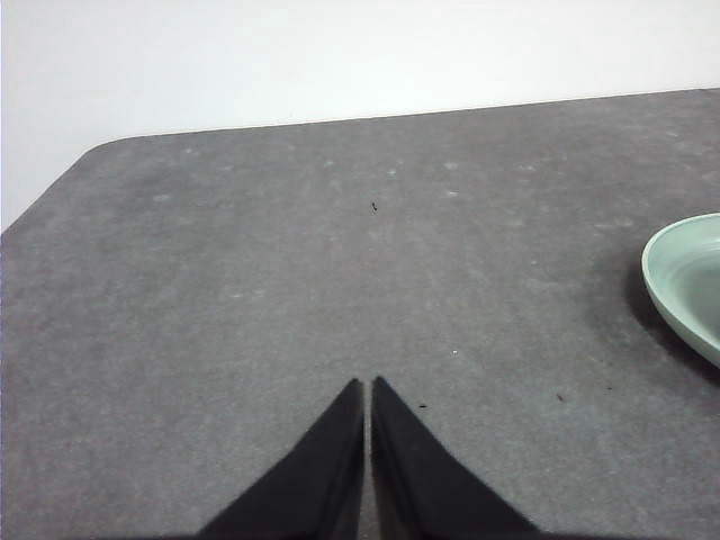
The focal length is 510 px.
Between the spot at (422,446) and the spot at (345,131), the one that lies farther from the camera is the spot at (345,131).
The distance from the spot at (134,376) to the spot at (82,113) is fifty centimetres.
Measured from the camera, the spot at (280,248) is forty-two centimetres away.
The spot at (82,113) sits sixty-five centimetres from the camera.
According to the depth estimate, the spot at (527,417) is twenty-six centimetres from the camera.
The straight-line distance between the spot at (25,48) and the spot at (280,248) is forty-six centimetres.
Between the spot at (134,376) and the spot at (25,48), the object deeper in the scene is the spot at (25,48).
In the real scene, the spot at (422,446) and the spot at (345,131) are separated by sixty-one centimetres, point to point.
